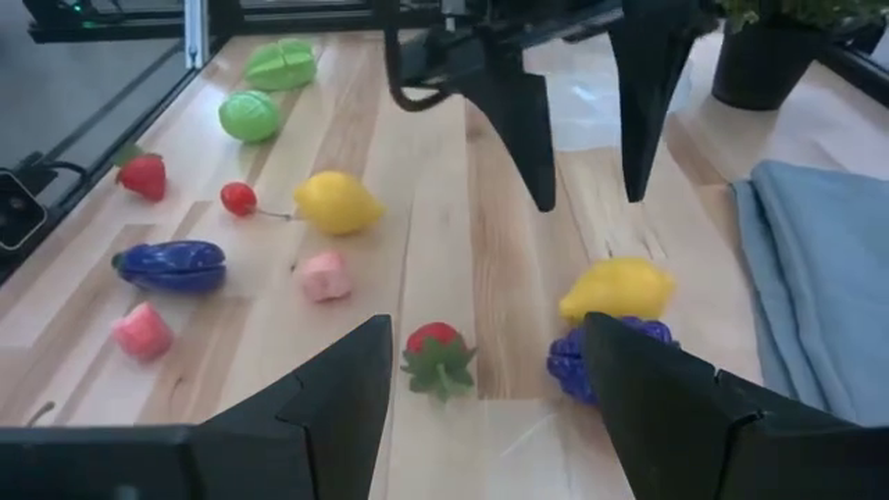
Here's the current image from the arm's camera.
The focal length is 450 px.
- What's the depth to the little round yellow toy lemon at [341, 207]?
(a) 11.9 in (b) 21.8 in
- (a)
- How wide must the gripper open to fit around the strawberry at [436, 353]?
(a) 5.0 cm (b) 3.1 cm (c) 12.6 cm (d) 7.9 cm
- (b)
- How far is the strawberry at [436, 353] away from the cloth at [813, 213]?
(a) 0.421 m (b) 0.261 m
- (b)
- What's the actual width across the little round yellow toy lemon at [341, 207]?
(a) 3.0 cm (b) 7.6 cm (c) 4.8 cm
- (c)
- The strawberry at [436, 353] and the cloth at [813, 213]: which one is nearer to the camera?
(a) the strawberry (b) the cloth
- (a)
